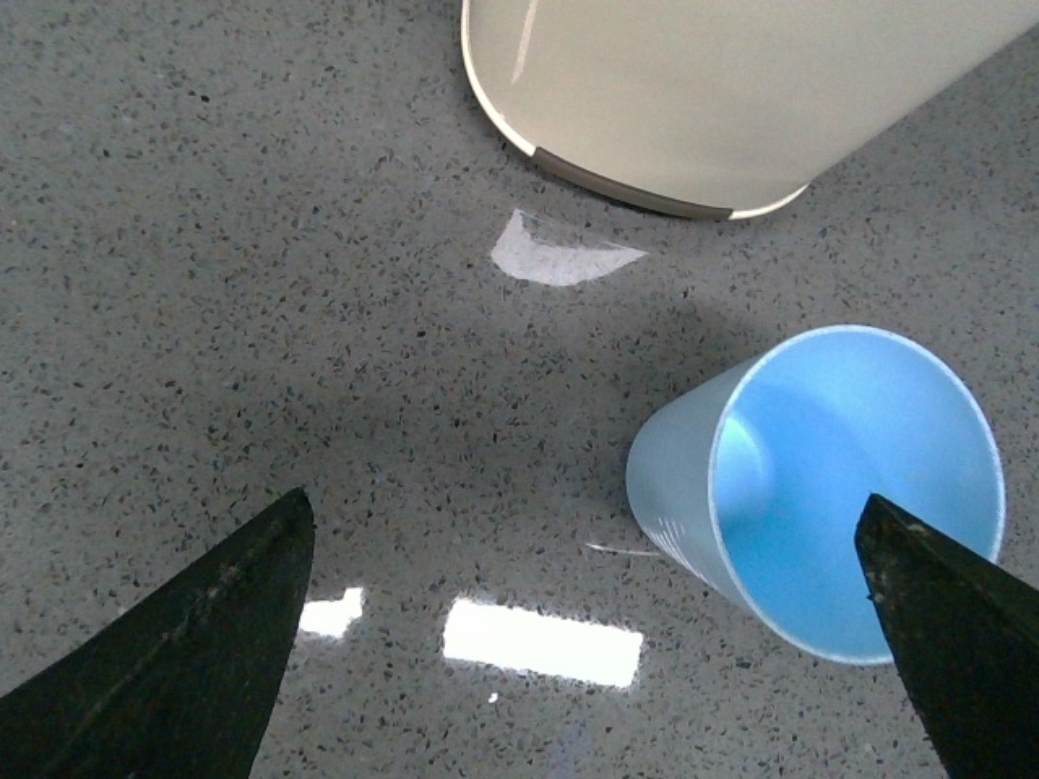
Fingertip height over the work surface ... 111 mm.
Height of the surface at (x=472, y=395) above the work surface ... 0 mm.
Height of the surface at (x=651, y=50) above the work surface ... 82 mm.
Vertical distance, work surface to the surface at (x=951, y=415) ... 77 mm.
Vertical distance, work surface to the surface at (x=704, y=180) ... 38 mm.
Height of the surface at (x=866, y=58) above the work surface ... 101 mm.
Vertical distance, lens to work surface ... 211 mm.
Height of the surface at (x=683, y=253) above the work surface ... 0 mm.
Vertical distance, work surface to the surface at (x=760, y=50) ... 94 mm.
